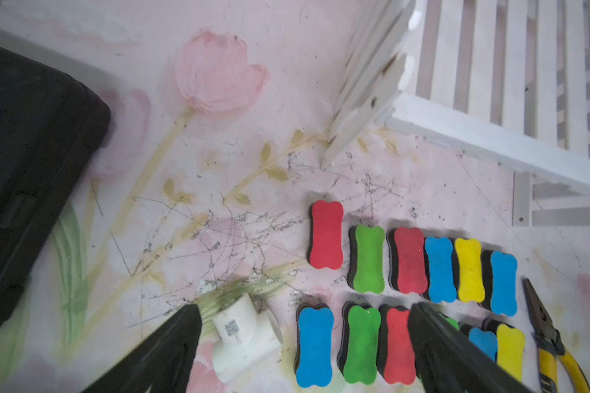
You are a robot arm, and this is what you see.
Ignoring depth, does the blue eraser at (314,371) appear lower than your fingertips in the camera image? yes
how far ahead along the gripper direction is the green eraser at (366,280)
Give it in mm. 116 millimeters
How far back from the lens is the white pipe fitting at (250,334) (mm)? 205 millimeters
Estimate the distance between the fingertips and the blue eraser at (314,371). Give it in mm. 183 millimeters
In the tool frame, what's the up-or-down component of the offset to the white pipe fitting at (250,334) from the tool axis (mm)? down 116 millimeters
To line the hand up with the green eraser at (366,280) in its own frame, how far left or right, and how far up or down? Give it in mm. right 69 millimeters, down 107 millimeters
